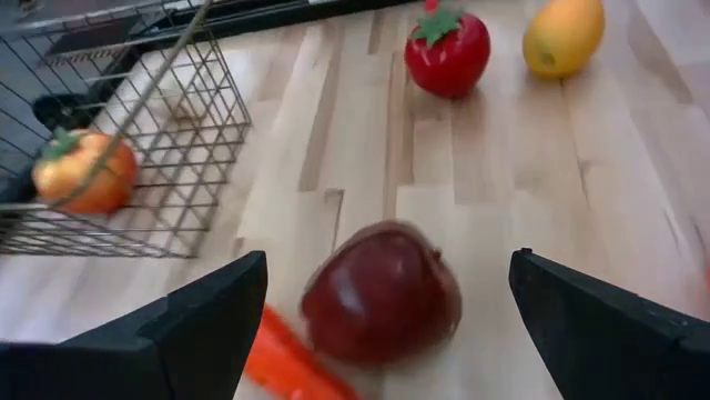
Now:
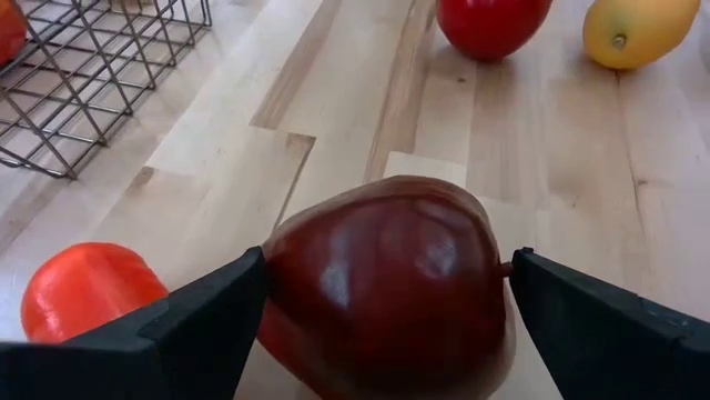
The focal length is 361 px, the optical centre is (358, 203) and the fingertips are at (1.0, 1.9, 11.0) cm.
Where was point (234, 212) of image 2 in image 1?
[302, 257]
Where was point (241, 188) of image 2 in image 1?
[302, 239]
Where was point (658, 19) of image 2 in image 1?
[569, 41]
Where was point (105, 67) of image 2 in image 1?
[193, 173]
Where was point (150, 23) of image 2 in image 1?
[209, 133]
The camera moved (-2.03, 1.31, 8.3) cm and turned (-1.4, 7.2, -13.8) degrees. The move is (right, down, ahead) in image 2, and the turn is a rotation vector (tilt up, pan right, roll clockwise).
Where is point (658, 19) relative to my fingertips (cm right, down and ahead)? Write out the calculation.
In image 1: (569, 41)
Lens distortion: small
Without the rotation = (569, 41) rotated by (1.4, -7.2, 13.8) degrees = (545, 89)
Disparity in x = 545 - 658 = -113 px
Pixels from centre = 545 - 358 = 187 px
Depth = (focal length · move right - pixels from centre · move ahead) / disparity = (361 · (-2.03) - 187 · 8.3) / (-113) = (-732.83 - 1552.1) / (-113) = -2284.93 / (-113) = 20.2 cm
Right of the camera ≈ 17.0 cm
Down from the camera ≈ -10.4 cm
From the fingertips = (right, down, depth) - fingertips = (17.0, -10.4, 20.2) - (1.0, 1.9, 11.0) = (16.0, -12.3, 9.2) cm
Would closing now pinch that exact spot? no
